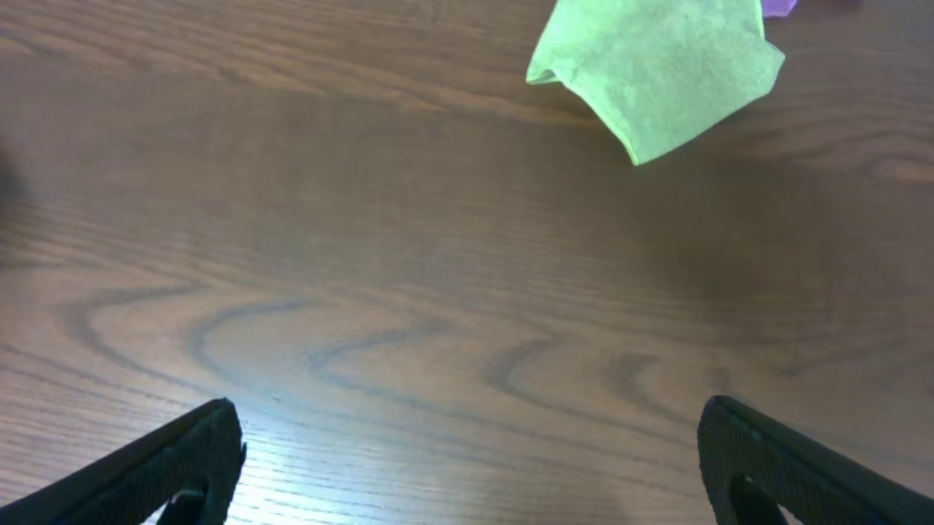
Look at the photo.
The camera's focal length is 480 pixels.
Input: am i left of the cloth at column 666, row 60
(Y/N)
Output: Y
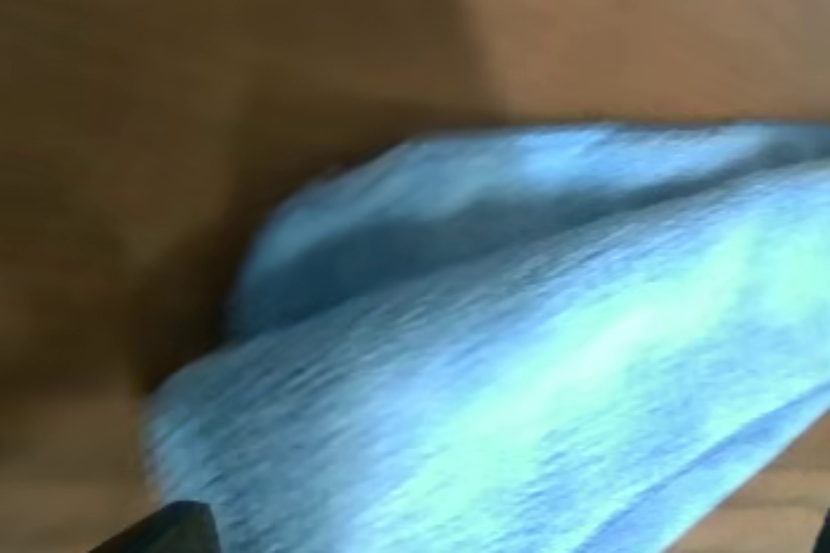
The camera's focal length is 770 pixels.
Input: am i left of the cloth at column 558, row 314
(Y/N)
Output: Y
